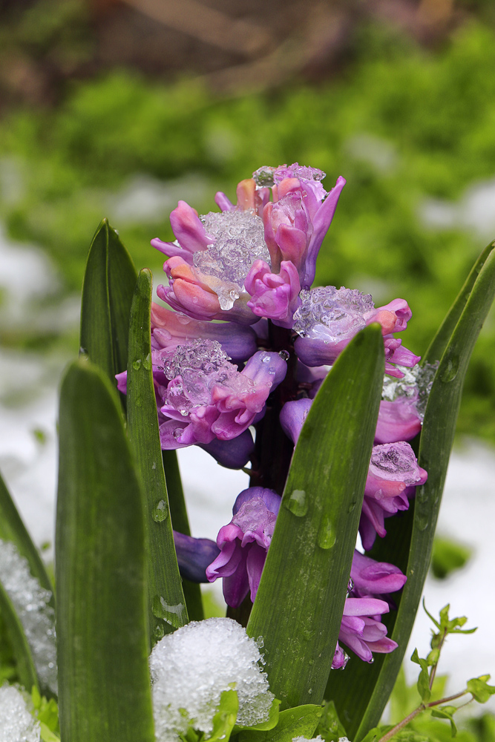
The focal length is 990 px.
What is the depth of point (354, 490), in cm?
19.4
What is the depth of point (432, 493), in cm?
22.4
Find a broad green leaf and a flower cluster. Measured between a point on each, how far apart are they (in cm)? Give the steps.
Broad green leaf: pixel (318, 527), depth ≈ 19.5 cm
Flower cluster: pixel (277, 374), depth ≈ 20.5 cm
Difference in the image plane ≈ 3.1 cm
Depth difference = 20.5 - 19.5 = 1.0 cm
Distance = √(difference in the image plane² + depth difference²) = √(3.1² + 1.0²) = 3.3 cm
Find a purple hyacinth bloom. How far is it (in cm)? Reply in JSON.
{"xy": [210, 392], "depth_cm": 19.9}
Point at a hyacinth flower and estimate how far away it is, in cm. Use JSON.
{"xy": [343, 323], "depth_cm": 20.5}
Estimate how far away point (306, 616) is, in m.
0.201
